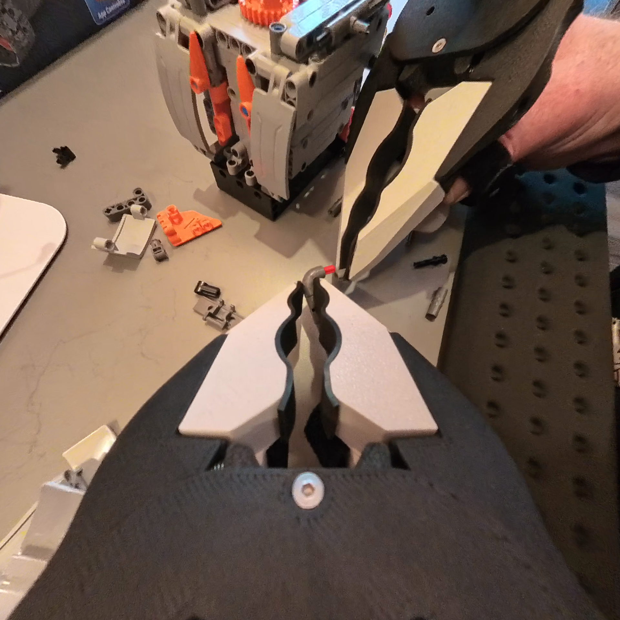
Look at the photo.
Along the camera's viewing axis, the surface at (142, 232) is 19.1 centimeters out.
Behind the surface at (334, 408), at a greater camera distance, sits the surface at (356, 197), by 7.8 centimeters.
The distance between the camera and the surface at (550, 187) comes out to 20.6 centimeters.
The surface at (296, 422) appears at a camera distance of 15.6 centimeters.
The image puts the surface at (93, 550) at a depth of 4.5 centimeters.
